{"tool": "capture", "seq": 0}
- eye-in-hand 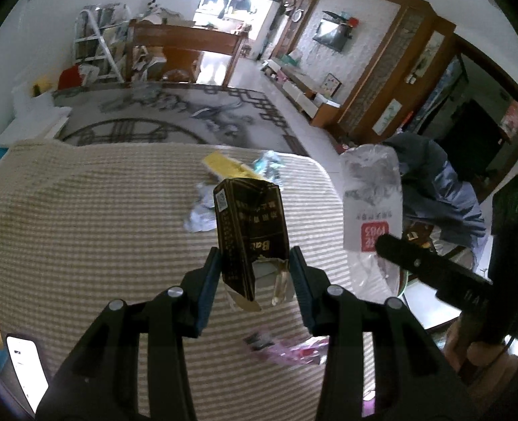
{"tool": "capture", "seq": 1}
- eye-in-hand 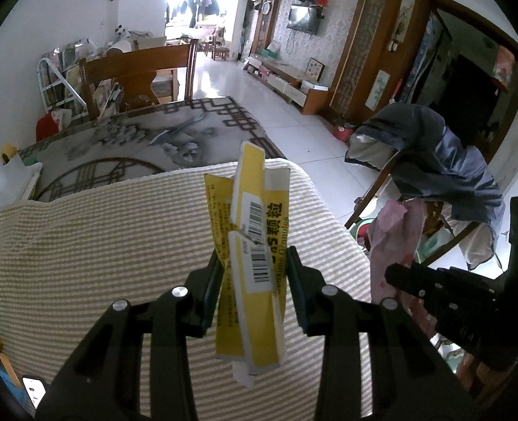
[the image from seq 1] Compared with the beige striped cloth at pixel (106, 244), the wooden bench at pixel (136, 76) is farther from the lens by 222 mm.
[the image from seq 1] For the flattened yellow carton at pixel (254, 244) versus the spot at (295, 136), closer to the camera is the flattened yellow carton at pixel (254, 244).
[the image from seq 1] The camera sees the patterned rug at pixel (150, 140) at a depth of 424 mm.
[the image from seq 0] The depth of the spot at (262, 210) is 133 mm.
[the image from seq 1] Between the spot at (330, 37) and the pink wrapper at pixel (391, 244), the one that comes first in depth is the pink wrapper at pixel (391, 244).
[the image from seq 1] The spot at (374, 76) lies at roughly 1627 mm from the camera.
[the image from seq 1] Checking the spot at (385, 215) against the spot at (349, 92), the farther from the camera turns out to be the spot at (349, 92).
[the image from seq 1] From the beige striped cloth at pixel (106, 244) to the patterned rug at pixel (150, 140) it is 281 mm.
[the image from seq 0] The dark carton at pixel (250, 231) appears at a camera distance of 123 mm.
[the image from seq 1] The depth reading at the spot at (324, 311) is 73 mm.
